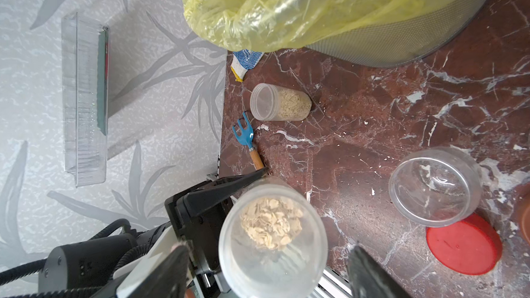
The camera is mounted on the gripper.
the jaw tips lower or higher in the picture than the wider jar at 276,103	lower
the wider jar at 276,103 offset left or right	1.4 centimeters right
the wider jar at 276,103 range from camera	35.8 centimeters
